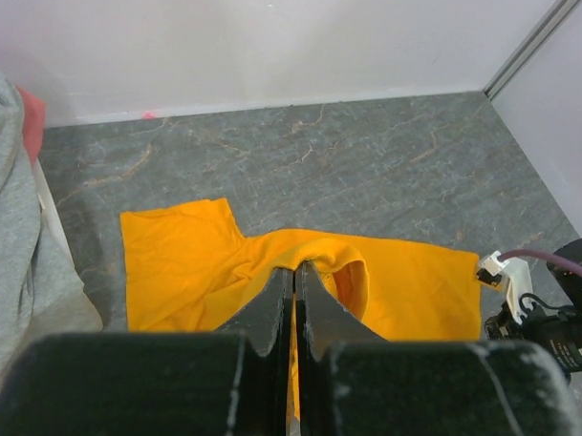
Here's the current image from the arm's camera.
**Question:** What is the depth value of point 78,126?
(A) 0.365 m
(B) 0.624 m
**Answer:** B

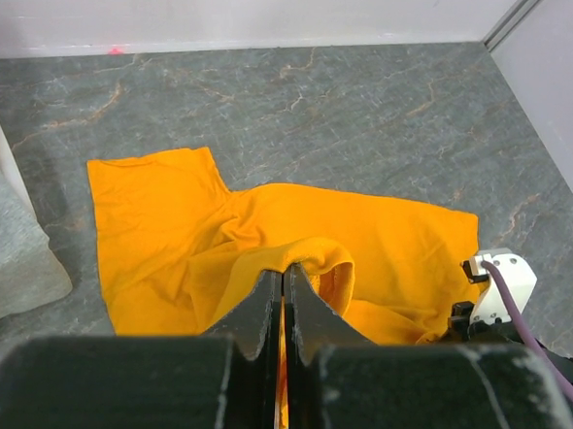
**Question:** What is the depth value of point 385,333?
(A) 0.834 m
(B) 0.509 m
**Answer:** B

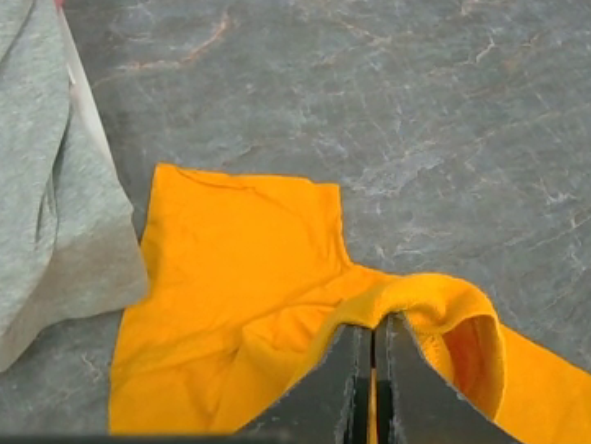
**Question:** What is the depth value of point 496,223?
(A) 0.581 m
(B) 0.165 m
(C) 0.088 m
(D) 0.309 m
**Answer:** A

